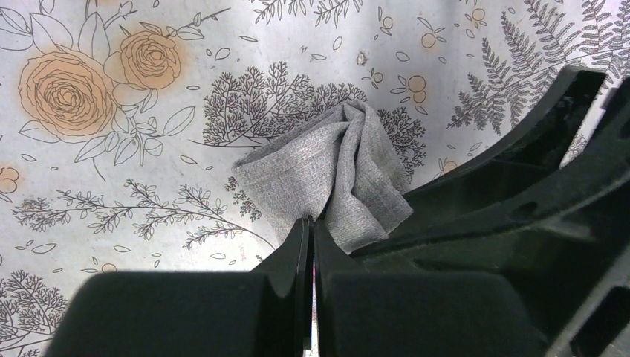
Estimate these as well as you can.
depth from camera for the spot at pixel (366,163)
Roughly 0.148 metres from the viewpoint.
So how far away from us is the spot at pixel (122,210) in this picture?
Approximately 0.168 metres.
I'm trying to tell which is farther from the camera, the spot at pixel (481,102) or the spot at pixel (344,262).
The spot at pixel (481,102) is more distant.
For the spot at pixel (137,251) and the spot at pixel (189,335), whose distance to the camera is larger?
It would be the spot at pixel (137,251).
